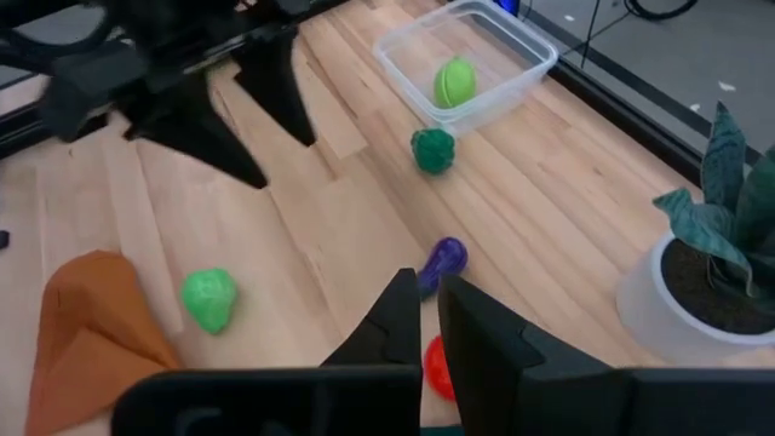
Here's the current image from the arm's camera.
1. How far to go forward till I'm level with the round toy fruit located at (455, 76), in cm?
40.8 centimetres
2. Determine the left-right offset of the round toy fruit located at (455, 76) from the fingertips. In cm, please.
7.4 centimetres to the right
